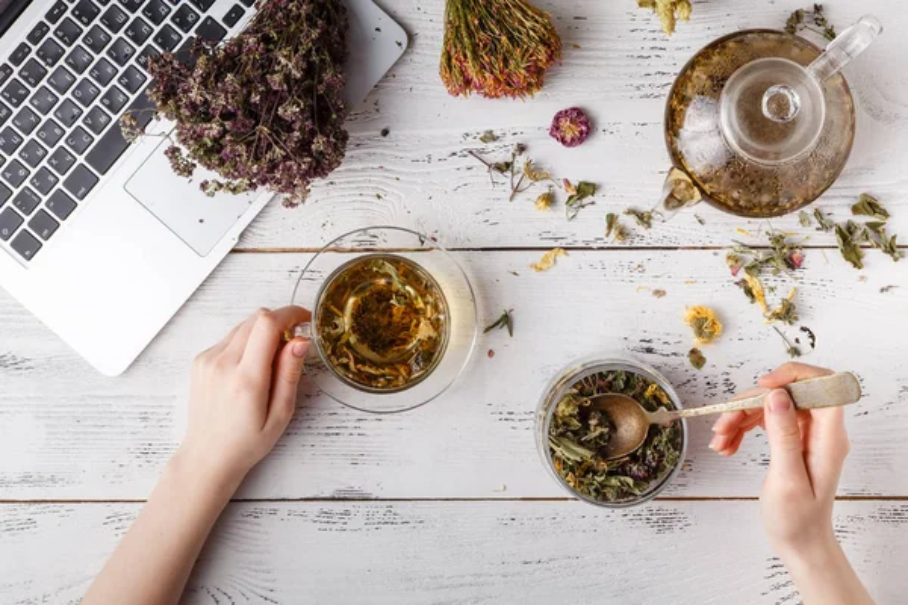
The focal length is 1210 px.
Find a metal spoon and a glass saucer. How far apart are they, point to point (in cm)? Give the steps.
Metal spoon: at (642, 418), depth ~ 81.8 cm
Glass saucer: at (430, 266), depth ~ 84.9 cm
Difference in the image plane ~ 17.7 cm
Depth difference = 84.9 - 81.8 = 3.1 cm
Total distance = sqrt(difference in the image plane**2 + depth difference**2) = sqrt(17.7**2 + 3.1**2) = 18.0 cm
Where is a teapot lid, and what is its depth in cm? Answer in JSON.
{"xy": [772, 111], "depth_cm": 76.4}
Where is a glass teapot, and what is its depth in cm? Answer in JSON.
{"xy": [761, 121], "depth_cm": 76.6}
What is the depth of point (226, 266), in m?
0.853
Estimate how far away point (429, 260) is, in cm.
84.9
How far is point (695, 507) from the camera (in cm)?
86.5
